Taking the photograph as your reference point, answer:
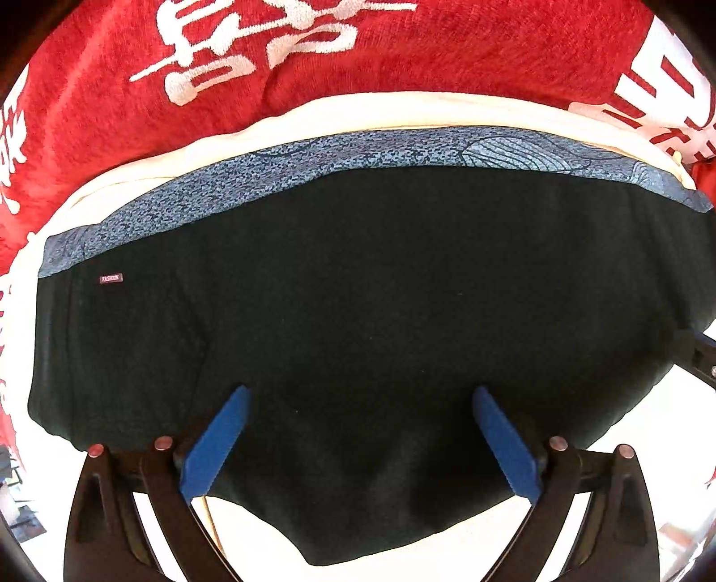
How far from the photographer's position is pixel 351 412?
12.3 cm

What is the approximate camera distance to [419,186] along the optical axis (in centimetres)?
15.7

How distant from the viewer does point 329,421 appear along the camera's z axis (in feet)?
0.40

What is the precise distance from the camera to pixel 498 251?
0.14 metres

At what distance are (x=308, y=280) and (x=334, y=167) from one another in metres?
0.08

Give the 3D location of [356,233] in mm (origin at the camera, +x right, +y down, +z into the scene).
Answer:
(-2, -40, 151)

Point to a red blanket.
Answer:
(402, 57)

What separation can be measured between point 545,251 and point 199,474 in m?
0.20

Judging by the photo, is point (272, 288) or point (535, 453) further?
point (272, 288)

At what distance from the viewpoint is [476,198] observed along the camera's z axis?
153mm

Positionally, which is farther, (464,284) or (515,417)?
(464,284)

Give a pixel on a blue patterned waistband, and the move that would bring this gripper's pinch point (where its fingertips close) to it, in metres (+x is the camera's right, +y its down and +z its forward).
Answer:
(313, 165), offset (-0.030, -0.125, 0.030)

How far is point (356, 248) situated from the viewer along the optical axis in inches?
5.88

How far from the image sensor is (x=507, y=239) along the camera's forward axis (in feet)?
0.48

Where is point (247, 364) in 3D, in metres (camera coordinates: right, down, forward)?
(-0.064, 0.033, 0.144)

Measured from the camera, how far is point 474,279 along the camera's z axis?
0.462 ft

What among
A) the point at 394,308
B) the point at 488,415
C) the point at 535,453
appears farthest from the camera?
the point at 394,308

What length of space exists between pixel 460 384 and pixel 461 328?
0.03m

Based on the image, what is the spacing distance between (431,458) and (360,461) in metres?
0.03
